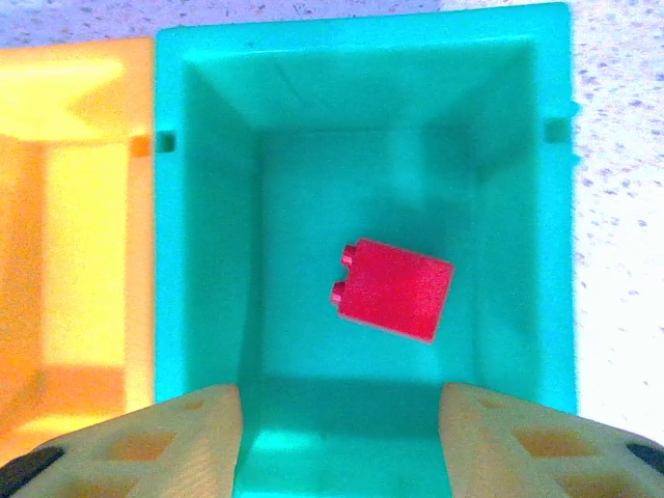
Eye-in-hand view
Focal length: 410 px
<question>How far away from the viewer does the red lego located at x=395, y=289 sit in centimetres?</question>
<answer>around 15.6 centimetres</answer>
<question>In a straight line, how far is the yellow container located at x=77, y=238 from the fingertips in centimetres?</question>
<answer>around 18.3 centimetres</answer>
<question>In this wrist-cam shot, is the red lego located at x=395, y=289 on the left or the right side of the fingers?</question>
<answer>right</answer>
